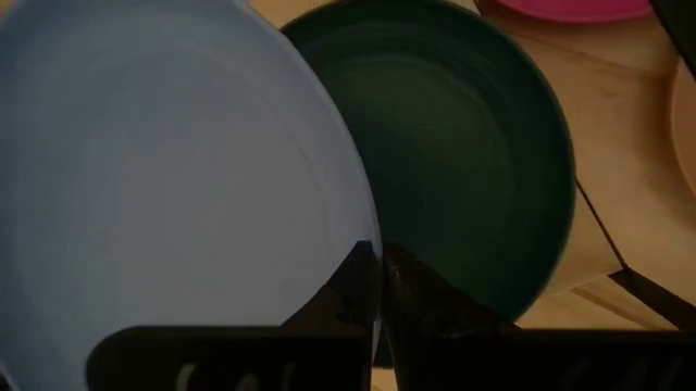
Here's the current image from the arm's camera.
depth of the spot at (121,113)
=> 5.5 in
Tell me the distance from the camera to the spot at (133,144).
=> 5.6 in
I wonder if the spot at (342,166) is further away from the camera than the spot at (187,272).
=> No
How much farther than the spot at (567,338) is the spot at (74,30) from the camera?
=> 3.9 in
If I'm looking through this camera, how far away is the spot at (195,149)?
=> 5.3 in
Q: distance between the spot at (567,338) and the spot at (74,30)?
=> 7.0 in
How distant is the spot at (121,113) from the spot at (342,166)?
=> 3.7 in
